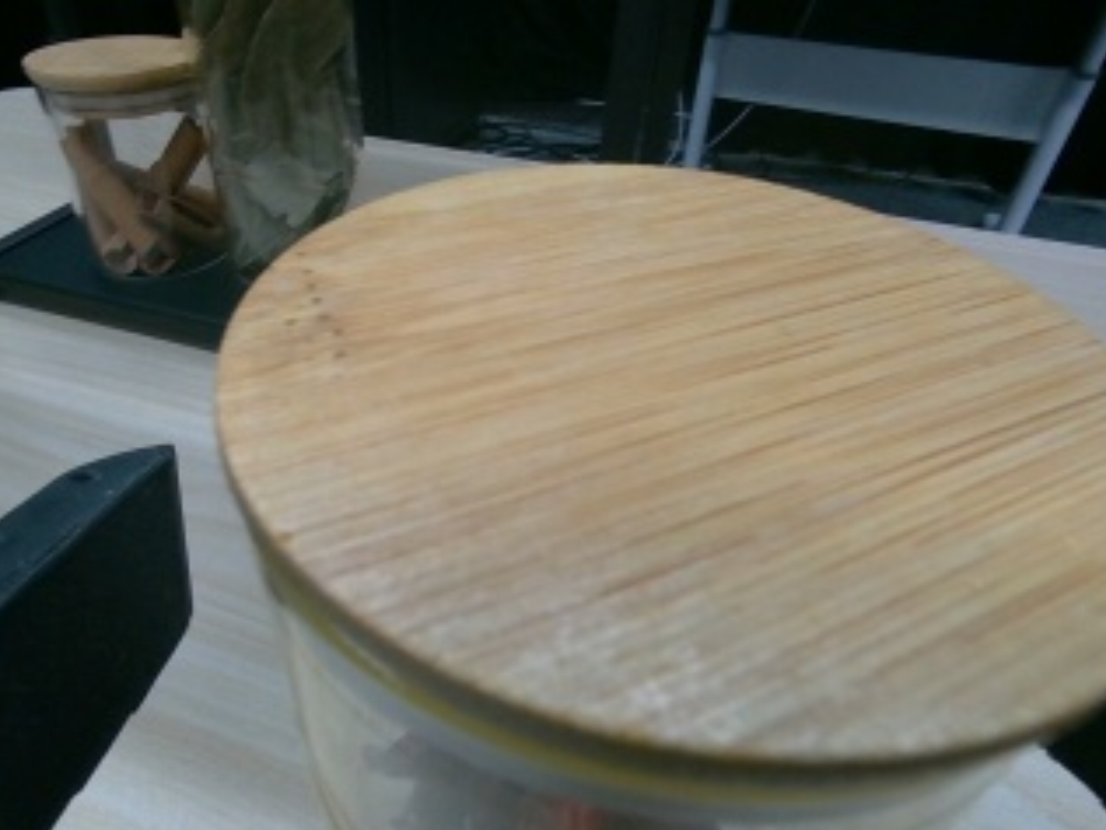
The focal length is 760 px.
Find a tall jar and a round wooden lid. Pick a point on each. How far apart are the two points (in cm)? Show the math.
Tall jar: pixel (278, 71), depth ≈ 28.0 cm
Round wooden lid: pixel (113, 61), depth ≈ 29.6 cm
Offset across the image ≈ 7.0 cm
Depth offset = 29.6 - 28.0 = 1.6 cm
Total distance = √(offset across the image² + depth offset²) = √(7.0² + 1.6²) = 7.2 cm
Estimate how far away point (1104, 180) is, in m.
1.903
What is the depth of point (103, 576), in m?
0.076
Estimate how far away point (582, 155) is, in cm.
216.0
